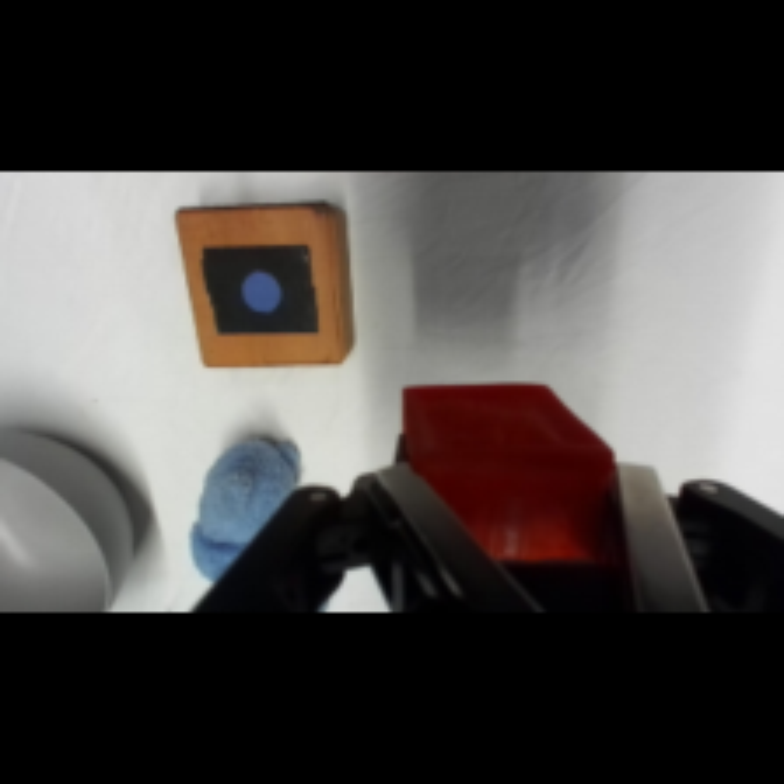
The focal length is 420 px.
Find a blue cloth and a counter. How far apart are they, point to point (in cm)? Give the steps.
Blue cloth: pixel (243, 498), depth ≈ 25.1 cm
Counter: pixel (666, 299), depth ≈ 25.7 cm
Offset in the image plane ≈ 28.2 cm
Depth offset = 25.7 − 25.1 = 0.6 cm
Distance = √(offset in the image plane² + depth offset²) = √(28.2² + 0.6²) = 28.2 cm
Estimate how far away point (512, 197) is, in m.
0.246
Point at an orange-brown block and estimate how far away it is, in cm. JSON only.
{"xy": [264, 285], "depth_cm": 23.6}
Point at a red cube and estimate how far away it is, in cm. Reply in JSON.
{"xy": [509, 474], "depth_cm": 11.1}
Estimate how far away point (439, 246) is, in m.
0.257
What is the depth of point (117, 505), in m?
0.304
